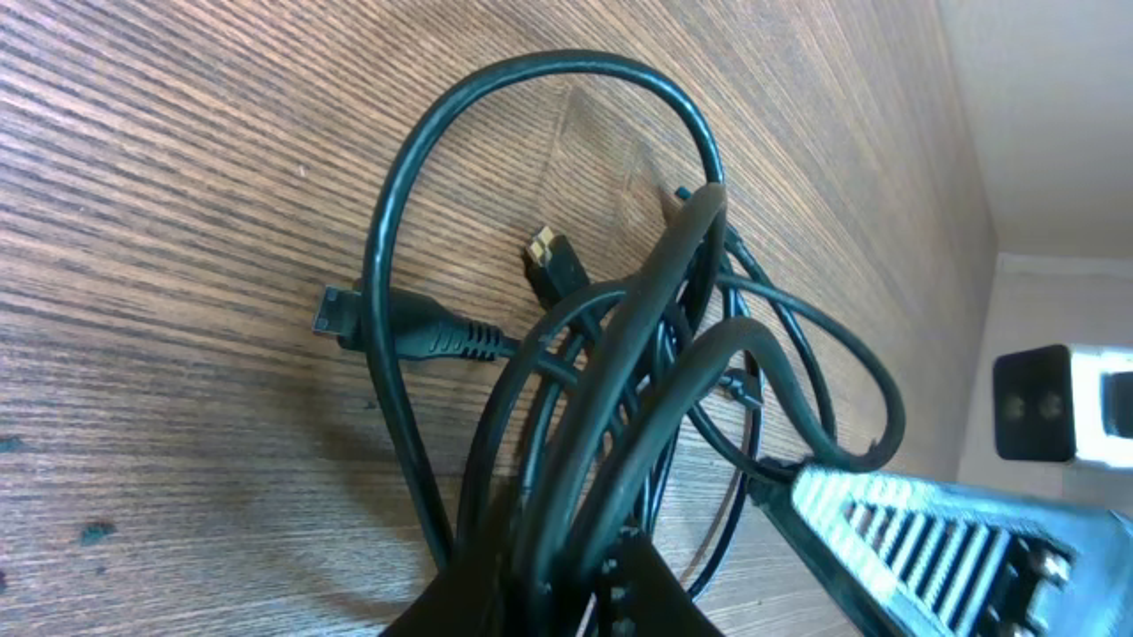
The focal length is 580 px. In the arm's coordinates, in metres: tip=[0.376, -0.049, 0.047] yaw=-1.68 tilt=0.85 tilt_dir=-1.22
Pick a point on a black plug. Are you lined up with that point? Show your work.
Black plug: pixel (434, 333)
Going straight down, the gripper lands at: (399, 446)
Error right in the image: about 0.011 m
Error up in the image: about 0.024 m
Image right, in the arm's axes = (cos(yaw), sin(yaw)) = (cos(-1.68), sin(-1.68)) = (-0.109, -0.994)
Image up, in the arm's axes = (-sin(yaw), cos(yaw)) = (0.994, -0.109)
Move = error right * image right + error up * image up = 0.011 * (-0.109, -0.994) + 0.024 * (0.994, -0.109) = (0.023, -0.014) m
Goal = tip + move = (0.376, -0.049) + (0.023, -0.014) = (0.399, -0.063) m
Distance to move = sqrt(0.023^2 + (-0.014)^2) = 0.027 m
Lined up (within 0.02 m)? 0.027 >= 0.02, so no
